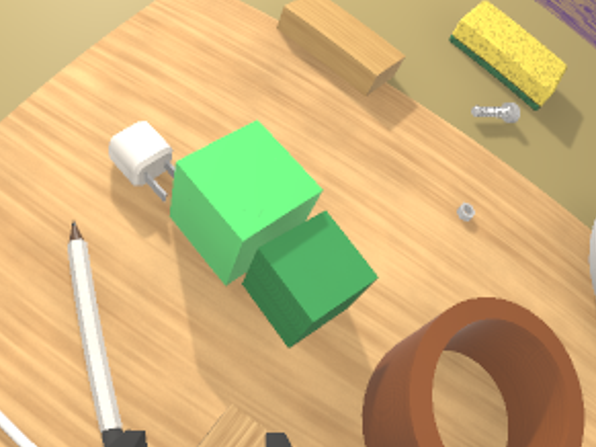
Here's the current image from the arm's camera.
[request] What depth would a depth sensor at the camera report for the pencil located at (93, 339)? Report lengths in meters.
[reply] 0.204
[request] What's the distance to the charger located at (142, 156) from the camera position? Report lengths in meters.
[reply] 0.243
[request] What's the depth of pixel (527, 204) in this frame? Report lengths in meters.
[reply] 0.332
[request] How far does the charger located at (142, 156) sit from the pencil located at (93, 339)? Report lengths in meters.
[reply] 0.091
[request] What is the distance between the camera and pixel (109, 228)? Report lengths in meters.
[reply] 0.241
[request] From this vantage point, how far off is the block located at (240, 197)? Report lengths in meters.
[reply] 0.215
[request] Please tell me the depth of pixel (259, 384) as seen from the camera. Report lengths in meters.
[reply] 0.224
[request] What's the distance from my viewpoint to pixel (150, 439)? Report lengths in meters.
[reply] 0.198
